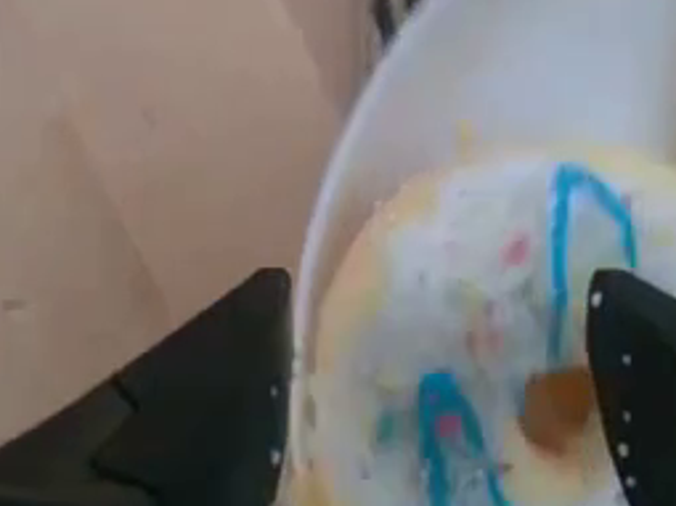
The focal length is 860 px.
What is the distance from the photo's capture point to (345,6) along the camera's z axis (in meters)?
0.163

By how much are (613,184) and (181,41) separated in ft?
0.282

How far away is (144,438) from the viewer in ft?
0.210

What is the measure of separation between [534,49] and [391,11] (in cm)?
3.1

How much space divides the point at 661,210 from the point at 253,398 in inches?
2.93

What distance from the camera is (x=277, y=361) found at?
0.286ft

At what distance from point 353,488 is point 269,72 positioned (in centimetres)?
8.1

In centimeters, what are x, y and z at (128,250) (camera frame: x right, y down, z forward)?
(-3.9, -0.1, 16.4)

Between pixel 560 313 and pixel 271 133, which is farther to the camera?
pixel 271 133

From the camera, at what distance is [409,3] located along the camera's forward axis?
0.521ft

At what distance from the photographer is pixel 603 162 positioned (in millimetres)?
125

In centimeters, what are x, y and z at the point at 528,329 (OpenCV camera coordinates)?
(2.6, 1.0, 11.9)

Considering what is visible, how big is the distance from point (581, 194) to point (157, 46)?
0.086m

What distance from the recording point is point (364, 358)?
0.118 meters

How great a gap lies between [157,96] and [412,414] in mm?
81

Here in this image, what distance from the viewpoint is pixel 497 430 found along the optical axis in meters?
0.119

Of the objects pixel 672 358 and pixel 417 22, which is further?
pixel 417 22

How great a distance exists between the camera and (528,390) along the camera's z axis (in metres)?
0.122

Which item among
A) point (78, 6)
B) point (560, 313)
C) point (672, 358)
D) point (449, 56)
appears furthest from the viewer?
point (78, 6)

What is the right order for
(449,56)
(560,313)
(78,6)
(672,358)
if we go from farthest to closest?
(78,6) > (449,56) > (560,313) > (672,358)

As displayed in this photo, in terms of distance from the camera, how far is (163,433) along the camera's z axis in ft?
0.213

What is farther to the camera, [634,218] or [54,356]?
[54,356]

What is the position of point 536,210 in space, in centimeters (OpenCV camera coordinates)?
(2.8, -0.6, 11.9)
